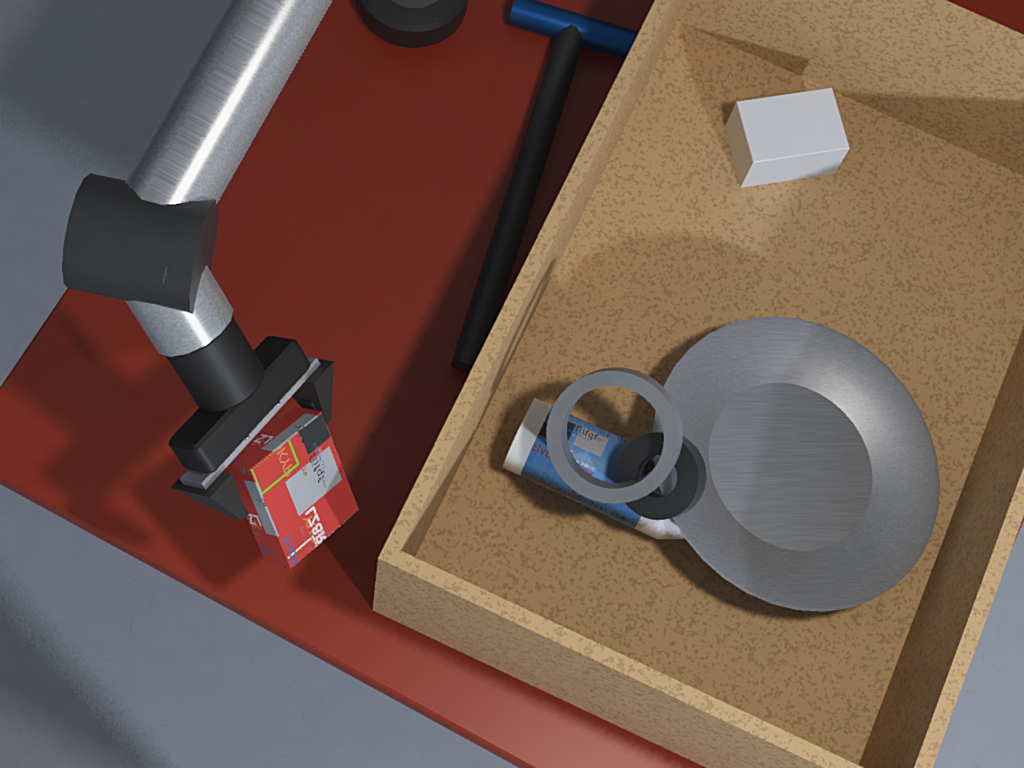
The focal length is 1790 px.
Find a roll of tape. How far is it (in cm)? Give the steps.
Position in the image: (577, 472)
Endpoints: (566, 483), (662, 387)
Size in the image = √((662 - 566)² + (483 - 387)²) = 136 px
Real size ≈ 10.1 cm
Distance from the camera = focal length × real size / size in the image = 1790 × 10.1 / 136 = 132.9 cm
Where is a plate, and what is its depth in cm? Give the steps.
Position in the image: (803, 464)
Endpoints: (792, 318), (815, 610)
Size in the image = √((815 - 792)² + (610 - 318)²) = 293 px
Real size ≈ 24.0 cm
Distance from the camera = focal length × real size / size in the image = 1790 × 24.0 / 293 = 146.6 cm
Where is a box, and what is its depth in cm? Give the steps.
Position in the image: (293, 487)
Endpoints: (268, 428), (317, 545)
Size in the image = √((317 - 268)² + (545 - 428)²) = 127 px
Real size ≈ 9.1 cm
Distance from the camera = focal length × real size / size in the image = 1790 × 9.1 / 127 = 128.3 cm
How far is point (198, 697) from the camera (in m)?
2.228
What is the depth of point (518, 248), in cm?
147.2
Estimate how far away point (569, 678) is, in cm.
129.3
